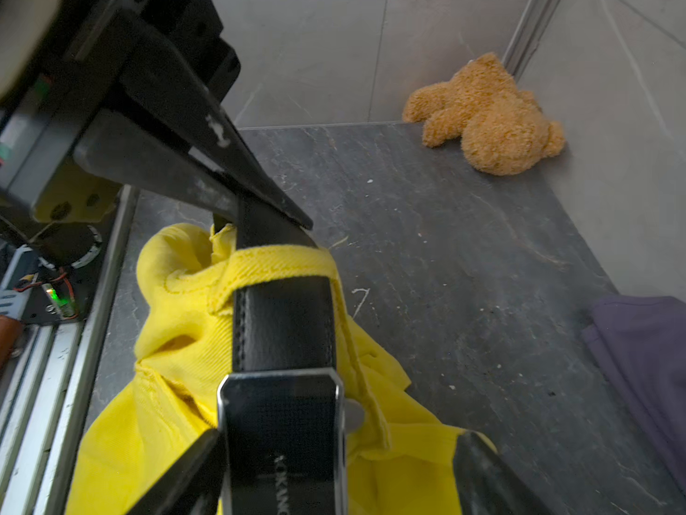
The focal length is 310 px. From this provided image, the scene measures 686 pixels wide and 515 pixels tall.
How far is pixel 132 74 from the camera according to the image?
0.105m

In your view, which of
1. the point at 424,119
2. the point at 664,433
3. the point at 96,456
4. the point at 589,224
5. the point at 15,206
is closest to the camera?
the point at 15,206

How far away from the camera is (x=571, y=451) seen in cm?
33.8

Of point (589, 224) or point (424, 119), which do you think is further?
point (424, 119)

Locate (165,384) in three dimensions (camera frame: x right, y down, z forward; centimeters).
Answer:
(-8.6, 5.7, 14.9)

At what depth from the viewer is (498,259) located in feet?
1.551

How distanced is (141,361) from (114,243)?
36.4 centimetres

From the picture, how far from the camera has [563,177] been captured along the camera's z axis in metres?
0.551

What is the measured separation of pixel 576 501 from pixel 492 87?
544 mm

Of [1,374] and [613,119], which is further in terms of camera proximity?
[613,119]

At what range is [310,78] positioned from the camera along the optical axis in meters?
0.621

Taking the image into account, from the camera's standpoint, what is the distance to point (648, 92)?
420mm

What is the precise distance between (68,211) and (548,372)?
47.2cm

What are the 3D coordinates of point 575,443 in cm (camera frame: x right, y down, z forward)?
(26.1, 19.5, 34.3)

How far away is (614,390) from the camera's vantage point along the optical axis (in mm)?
375

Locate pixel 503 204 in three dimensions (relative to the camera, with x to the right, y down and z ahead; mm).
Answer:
(275, -84, 536)

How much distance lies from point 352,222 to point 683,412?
0.448m

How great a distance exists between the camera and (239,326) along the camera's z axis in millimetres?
104

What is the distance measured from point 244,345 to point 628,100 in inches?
23.71

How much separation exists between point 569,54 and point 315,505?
0.705 meters

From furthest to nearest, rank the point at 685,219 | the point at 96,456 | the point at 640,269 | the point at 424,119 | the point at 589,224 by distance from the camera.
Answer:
1. the point at 424,119
2. the point at 589,224
3. the point at 640,269
4. the point at 685,219
5. the point at 96,456

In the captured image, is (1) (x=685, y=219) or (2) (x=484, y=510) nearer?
(2) (x=484, y=510)

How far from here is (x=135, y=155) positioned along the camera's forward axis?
0.109m
